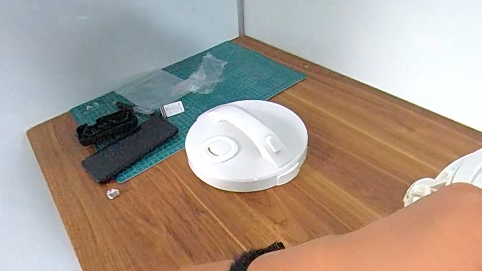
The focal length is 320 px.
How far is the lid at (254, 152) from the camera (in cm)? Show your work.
Edge pixels: (185, 146), (307, 146)
Real size ≈ 20.4 cm
Size in the image = 307 − 185 = 122 px
Depth = focal length × real size ÷ size in the image = 320 × 20.4 ÷ 122 = 53.5 cm
